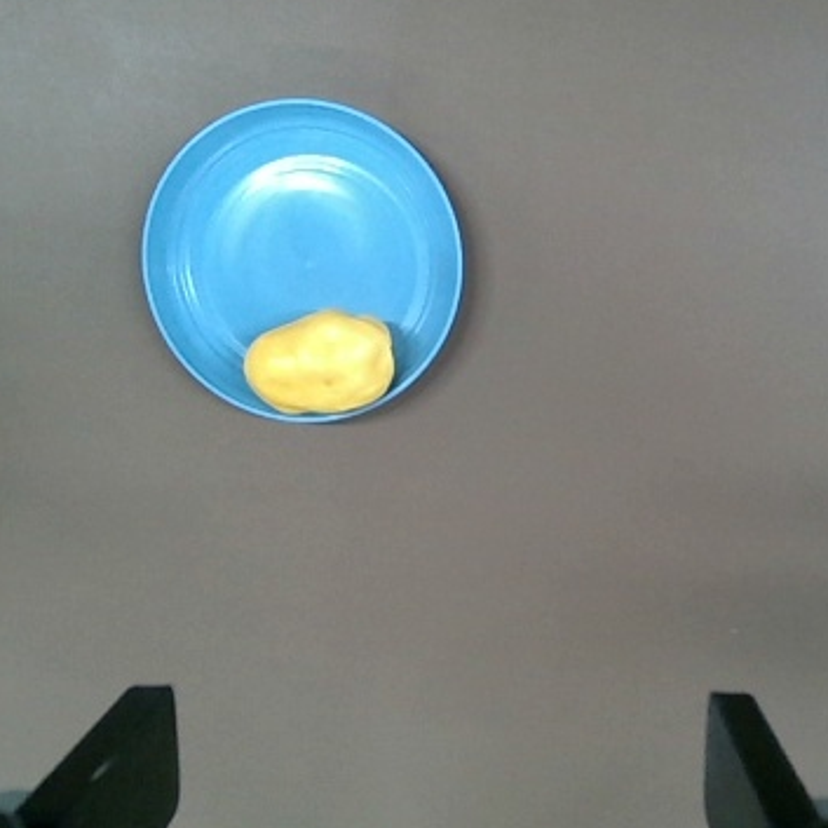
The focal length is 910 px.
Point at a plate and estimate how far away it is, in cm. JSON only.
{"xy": [296, 212], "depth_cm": 57.7}
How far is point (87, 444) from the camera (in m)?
0.602
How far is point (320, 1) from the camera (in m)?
0.560
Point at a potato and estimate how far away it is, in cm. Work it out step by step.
Position in the image: (317, 362)
Edge pixels: (245, 362), (395, 362)
Apparent size = 395 − 245 = 150 px
True size ≈ 9.0 cm
Distance = focal length × true size / apparent size = 910 × 9.0 / 150 = 54.6 cm
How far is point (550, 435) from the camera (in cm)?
60.0
